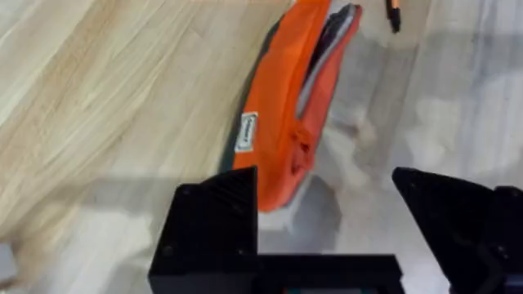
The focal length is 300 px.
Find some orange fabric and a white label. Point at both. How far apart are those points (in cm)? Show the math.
Orange fabric: pixel (286, 135), depth ≈ 23.2 cm
White label: pixel (249, 117), depth ≈ 27.0 cm
Offset in the image plane ≈ 3.5 cm
Depth offset = 27.0 − 23.2 = 3.8 cm
Distance = √(offset in the image plane² + depth offset²) = √(3.5² + 3.8²) = 5.2 cm
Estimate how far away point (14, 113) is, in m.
0.263
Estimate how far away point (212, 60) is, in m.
0.322
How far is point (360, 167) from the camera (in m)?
0.341
